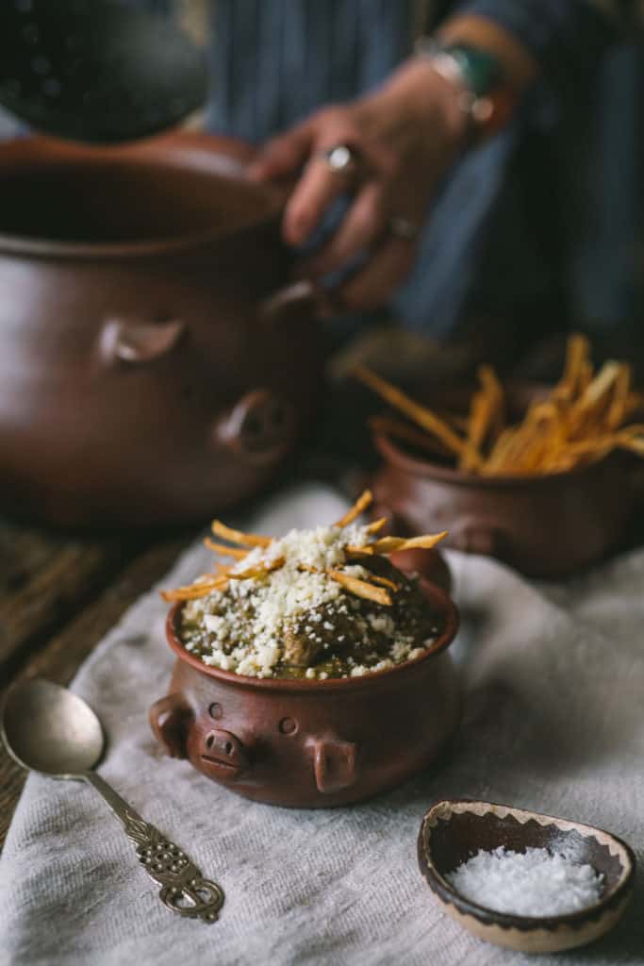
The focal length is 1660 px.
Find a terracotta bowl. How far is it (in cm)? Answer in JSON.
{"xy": [312, 723], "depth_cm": 67.3}
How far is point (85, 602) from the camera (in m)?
0.873
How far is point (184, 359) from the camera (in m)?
0.873
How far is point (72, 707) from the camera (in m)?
0.756
